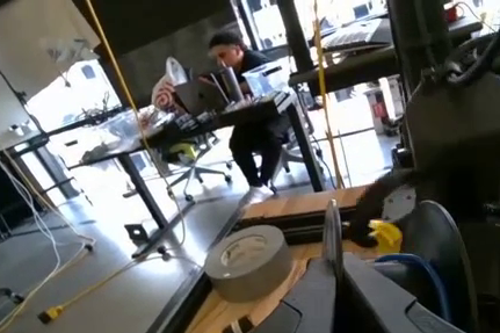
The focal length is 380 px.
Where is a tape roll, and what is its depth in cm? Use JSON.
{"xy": [248, 261], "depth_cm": 57.3}
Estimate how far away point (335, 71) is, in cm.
94.2
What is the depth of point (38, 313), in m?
2.53
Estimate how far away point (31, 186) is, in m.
3.97
